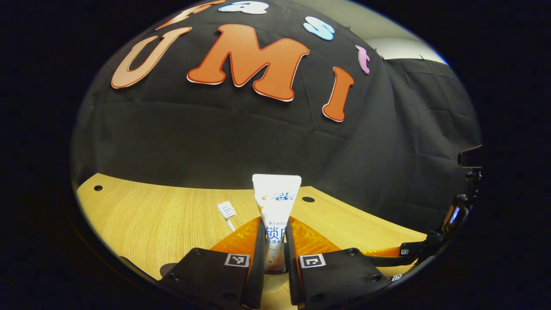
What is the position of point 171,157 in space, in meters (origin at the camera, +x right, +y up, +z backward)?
(-0.332, 0.002, -0.352)

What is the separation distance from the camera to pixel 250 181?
531mm

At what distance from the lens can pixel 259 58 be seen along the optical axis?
0.338 m

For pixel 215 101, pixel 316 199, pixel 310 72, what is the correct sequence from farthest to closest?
pixel 316 199 → pixel 310 72 → pixel 215 101

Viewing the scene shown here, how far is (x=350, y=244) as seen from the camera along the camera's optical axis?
0.837 feet

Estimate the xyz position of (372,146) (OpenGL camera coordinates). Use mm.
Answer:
(581, 79, -672)

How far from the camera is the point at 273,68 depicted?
377 mm

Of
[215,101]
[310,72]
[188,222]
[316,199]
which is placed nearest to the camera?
[188,222]

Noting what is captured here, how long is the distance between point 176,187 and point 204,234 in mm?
257

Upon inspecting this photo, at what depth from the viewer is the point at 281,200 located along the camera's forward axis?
4.72 inches

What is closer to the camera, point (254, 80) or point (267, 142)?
point (254, 80)

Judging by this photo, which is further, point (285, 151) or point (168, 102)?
point (285, 151)

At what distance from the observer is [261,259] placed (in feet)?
0.221

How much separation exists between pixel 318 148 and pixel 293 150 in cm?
14.7

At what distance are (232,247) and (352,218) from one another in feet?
1.581

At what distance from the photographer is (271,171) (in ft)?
1.826

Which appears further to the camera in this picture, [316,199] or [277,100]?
[316,199]

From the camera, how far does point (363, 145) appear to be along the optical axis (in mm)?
674

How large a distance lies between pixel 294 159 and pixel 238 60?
48.8 centimetres

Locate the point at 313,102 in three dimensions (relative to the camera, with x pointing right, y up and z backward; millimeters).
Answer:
(156, 257, -510)

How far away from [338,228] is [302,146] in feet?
1.299

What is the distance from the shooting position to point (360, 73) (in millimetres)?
539

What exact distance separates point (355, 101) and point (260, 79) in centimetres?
52.0
